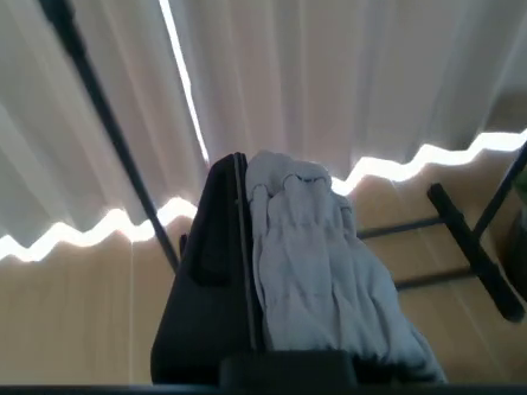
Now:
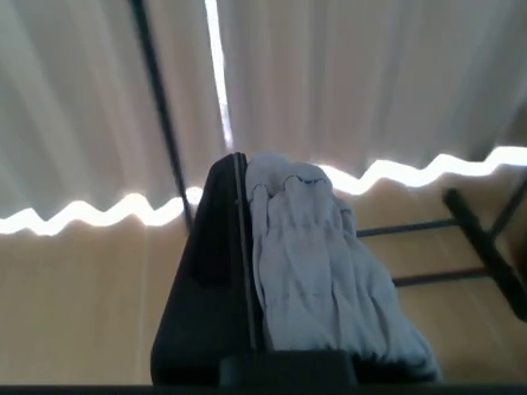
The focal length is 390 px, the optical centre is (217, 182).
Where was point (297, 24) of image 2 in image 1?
[263, 36]
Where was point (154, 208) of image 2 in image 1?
[136, 223]
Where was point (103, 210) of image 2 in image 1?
[84, 231]
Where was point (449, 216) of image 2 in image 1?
[434, 213]
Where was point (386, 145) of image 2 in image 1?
[370, 141]
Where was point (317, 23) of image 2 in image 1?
[284, 33]
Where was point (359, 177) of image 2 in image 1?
[345, 176]
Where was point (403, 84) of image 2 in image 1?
[380, 85]
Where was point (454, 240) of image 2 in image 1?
[439, 239]
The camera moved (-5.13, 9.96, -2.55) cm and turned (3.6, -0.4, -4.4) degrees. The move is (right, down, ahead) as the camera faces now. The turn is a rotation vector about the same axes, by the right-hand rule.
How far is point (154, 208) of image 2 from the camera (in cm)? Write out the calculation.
Same point in image 1: (136, 223)
Lens distortion: small
With the camera's turn undone = (136, 223) rotated by (-3.6, 0.4, 4.4) degrees = (134, 242)
Shift in y = 242 - 208 = 34 px
Pixels from centre = 242 - 182 = 60 px
Depth = (focal length × move down - pixels from centre × move ahead) / shift = (390 × 9.96 - 60 × (-2.55)) / 34 = (3884.4 - (-153)) / 34 = 4037.4 / 34 = 118.7 cm
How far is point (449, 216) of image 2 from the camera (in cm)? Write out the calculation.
Same point in image 1: (434, 213)
Lens distortion: small
With the camera's turn undone = (434, 213) rotated by (-3.6, 0.4, 4.4) degrees = (435, 255)
Shift in y = 255 - 216 = 39 px
Pixels from centre = 255 - 182 = 73 px
Depth = (focal length × move down - pixels from centre × move ahead) / shift = (390 × 9.96 - 73 × (-2.55)) / 39 = (3884.4 - (-186.15)) / 39 = 4070.55 / 39 = 104.4 cm
